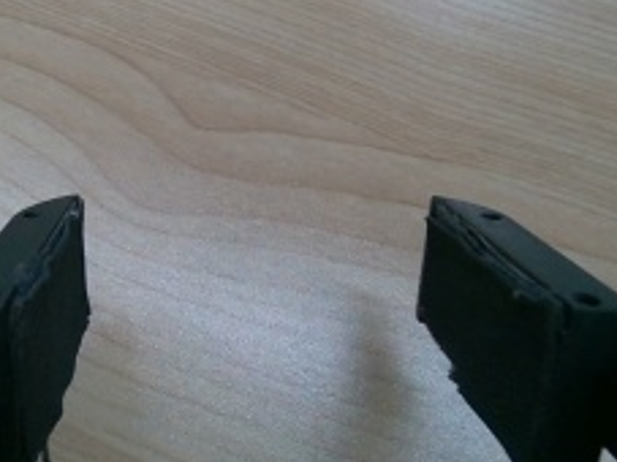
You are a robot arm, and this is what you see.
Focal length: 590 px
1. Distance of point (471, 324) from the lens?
Its depth is about 0.089 m.
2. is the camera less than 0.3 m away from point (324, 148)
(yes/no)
Yes.
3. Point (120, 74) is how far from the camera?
Around 0.144 m.
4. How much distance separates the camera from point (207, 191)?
Roughly 0.135 m.
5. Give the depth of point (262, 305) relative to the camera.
Depth: 0.126 m.
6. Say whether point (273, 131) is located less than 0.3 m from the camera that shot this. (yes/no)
Yes.
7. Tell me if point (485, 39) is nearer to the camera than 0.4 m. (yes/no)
Yes.
